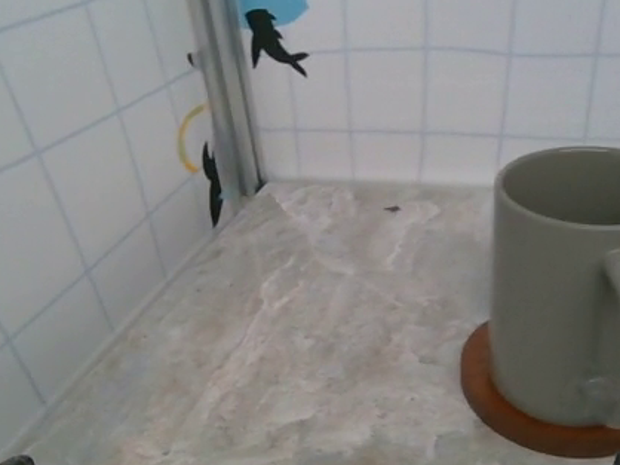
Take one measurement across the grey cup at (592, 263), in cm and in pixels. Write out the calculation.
Physical size: about 13.3 cm
Opposite edges: (587, 426), (597, 148)
Size in pixels = sqrt((597 - 587)^2 + (426 - 148)^2) = 278 px
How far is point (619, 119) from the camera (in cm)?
49.6
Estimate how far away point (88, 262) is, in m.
0.447
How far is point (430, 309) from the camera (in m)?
0.395
